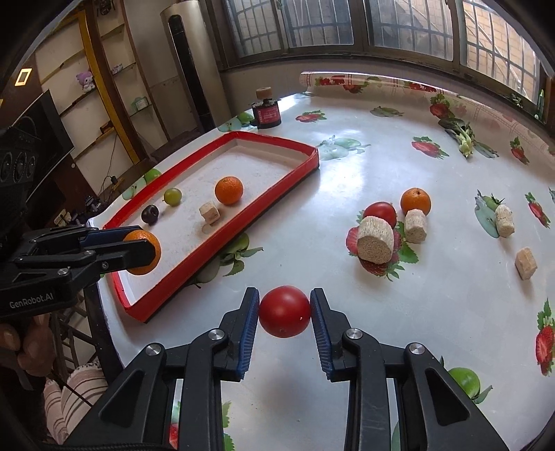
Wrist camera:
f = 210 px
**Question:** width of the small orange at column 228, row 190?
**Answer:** Approx. 36 millimetres.

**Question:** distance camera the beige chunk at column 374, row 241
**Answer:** Approx. 167 millimetres.

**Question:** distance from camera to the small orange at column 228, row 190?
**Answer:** Approx. 246 millimetres.

